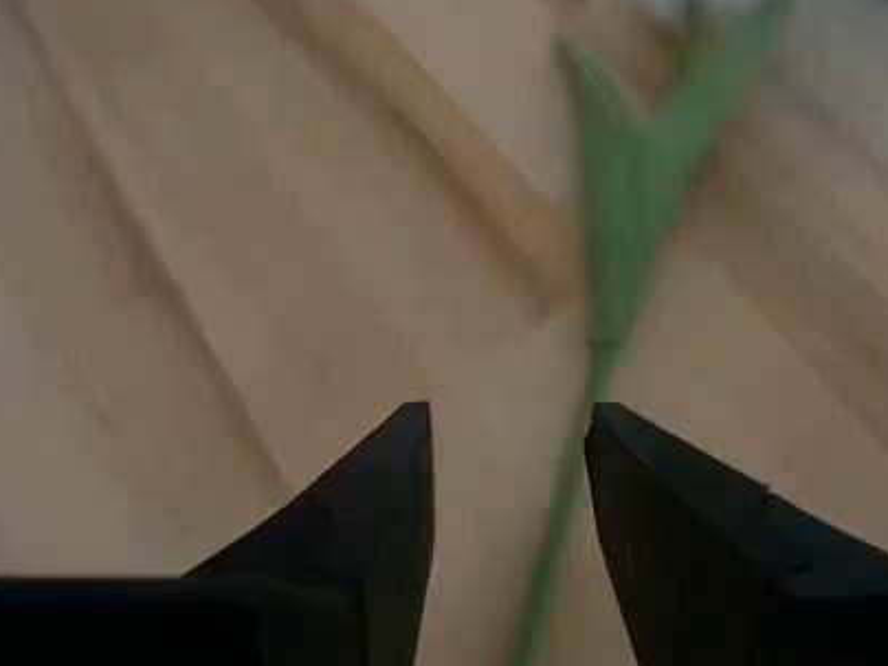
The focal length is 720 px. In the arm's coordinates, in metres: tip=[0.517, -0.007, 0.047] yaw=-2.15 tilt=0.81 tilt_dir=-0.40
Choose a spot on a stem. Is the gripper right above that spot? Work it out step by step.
Stem: at (565, 502)
Spot straight below the gripper: (542, 494)
Gap right in the picture ~ 0.006 m
Gap up in the picture ~ -0.001 m
Picture right, in the arm's axes = (cos(yaw), sin(yaw)) = (cos(-2.15), sin(-2.15)) = (-0.547, -0.837)
Picture up, in the arm's axes = (-sin(yaw), cos(yaw)) = (0.837, -0.547)
Move = gap right * picture right + gap up * picture up = 0.006 * (-0.547, -0.837) + (-0.001) * (0.837, -0.547) = (-0.004, -0.004) m
Target = tip + move = (0.517, -0.007) + (-0.004, -0.004) = (0.513, -0.011) m
Distance to move = sqrt((-0.004)**2 + (-0.004)**2) = 0.006 m
Lined up (within 0.02 m)? 0.006 < 0.02, so yes
